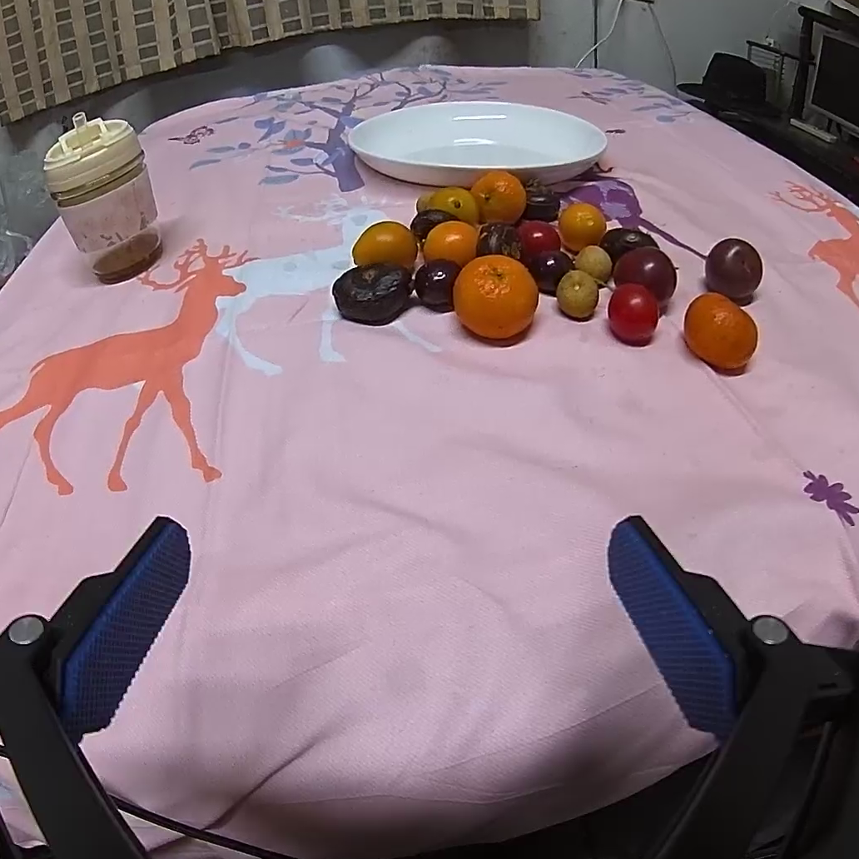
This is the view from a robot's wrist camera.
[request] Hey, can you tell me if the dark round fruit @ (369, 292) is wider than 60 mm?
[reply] no
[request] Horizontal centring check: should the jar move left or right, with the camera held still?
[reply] right
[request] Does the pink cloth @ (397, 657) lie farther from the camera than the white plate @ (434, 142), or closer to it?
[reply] closer
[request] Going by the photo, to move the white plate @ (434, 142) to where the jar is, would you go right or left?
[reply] left
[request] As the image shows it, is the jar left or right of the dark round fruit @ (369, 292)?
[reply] left
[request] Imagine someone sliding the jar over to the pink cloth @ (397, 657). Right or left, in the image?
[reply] right
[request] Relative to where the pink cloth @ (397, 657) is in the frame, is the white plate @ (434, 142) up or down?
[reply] up
